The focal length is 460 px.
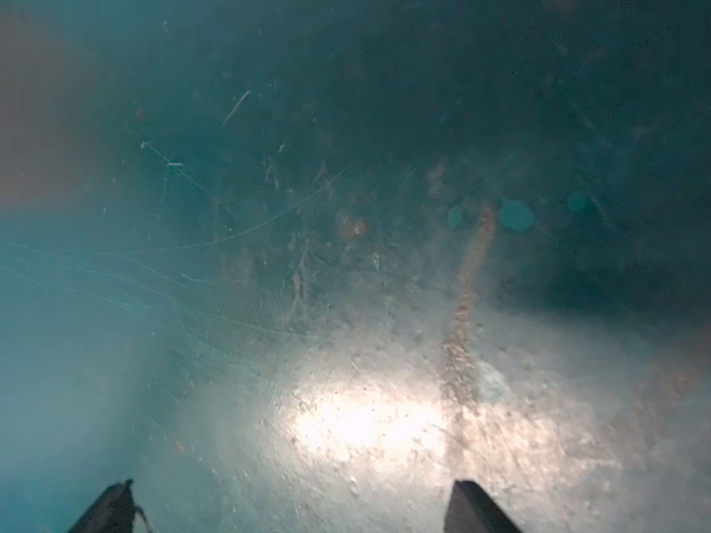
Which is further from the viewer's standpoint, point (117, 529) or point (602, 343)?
point (602, 343)

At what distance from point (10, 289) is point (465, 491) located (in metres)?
0.25

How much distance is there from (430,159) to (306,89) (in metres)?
0.04

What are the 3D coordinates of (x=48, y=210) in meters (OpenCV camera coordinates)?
(-0.146, -0.025, 0.195)

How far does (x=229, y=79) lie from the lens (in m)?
0.14

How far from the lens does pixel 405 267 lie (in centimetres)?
13.8

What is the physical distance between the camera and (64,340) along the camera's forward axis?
21.5 cm

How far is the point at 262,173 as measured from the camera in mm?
148

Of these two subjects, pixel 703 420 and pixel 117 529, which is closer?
pixel 117 529

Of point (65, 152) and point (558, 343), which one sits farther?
point (65, 152)

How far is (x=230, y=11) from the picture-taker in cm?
13.8

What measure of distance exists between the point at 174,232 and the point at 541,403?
13.3cm

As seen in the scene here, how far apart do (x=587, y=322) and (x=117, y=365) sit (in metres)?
0.19

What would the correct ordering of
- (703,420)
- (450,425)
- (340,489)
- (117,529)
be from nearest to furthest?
(117,529), (703,420), (450,425), (340,489)

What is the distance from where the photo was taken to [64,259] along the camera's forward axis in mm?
200

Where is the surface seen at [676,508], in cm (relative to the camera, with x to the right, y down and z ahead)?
(7.7, 5.6, 12.8)

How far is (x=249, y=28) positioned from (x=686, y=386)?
14.5 cm

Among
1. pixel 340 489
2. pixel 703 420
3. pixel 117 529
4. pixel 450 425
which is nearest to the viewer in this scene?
pixel 117 529

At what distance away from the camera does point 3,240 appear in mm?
216

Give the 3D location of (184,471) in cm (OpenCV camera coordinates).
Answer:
(-8.0, 8.8, 20.1)

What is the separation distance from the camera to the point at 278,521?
0.603ft

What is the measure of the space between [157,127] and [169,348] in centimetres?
8.5

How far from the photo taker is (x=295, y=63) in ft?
0.44
